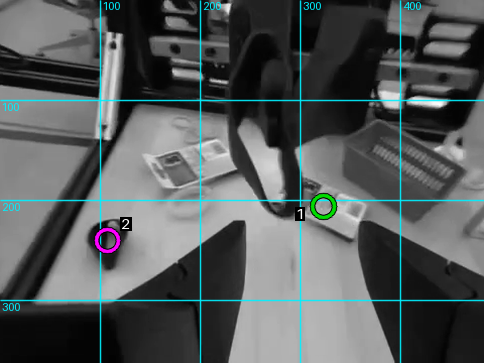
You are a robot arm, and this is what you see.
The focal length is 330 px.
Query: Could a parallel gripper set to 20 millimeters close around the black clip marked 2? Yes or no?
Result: no
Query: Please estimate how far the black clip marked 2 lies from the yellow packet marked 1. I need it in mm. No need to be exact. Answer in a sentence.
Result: A string stretched from the black clip marked 2 to the yellow packet marked 1 would measure 249 millimeters.
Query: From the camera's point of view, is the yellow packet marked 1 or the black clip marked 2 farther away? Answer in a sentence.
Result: Checking the black clip marked 2 against the yellow packet marked 1, the farther from the camera turns out to be the yellow packet.
